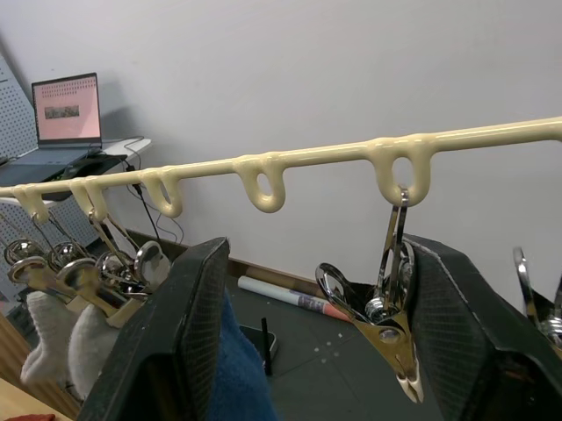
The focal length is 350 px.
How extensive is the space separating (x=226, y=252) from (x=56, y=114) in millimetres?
1383

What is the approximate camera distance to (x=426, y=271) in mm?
84

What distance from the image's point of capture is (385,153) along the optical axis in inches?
3.67

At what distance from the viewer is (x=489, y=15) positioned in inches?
26.09

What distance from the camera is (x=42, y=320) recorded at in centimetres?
15.3

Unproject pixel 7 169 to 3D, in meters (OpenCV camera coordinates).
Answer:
(-0.890, -0.125, 1.093)

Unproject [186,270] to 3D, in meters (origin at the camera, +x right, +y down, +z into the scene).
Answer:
(-0.022, 0.014, 0.079)

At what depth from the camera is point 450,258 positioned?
79mm

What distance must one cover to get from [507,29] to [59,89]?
1.323 meters

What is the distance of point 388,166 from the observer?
0.313 feet

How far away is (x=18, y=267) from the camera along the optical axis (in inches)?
5.73

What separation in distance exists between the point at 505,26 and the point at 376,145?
0.776m

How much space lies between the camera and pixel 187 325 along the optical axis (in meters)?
0.065

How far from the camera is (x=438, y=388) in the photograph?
0.076m

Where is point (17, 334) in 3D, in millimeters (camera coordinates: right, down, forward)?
(-345, 165, 440)

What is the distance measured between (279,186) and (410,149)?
3.9 cm
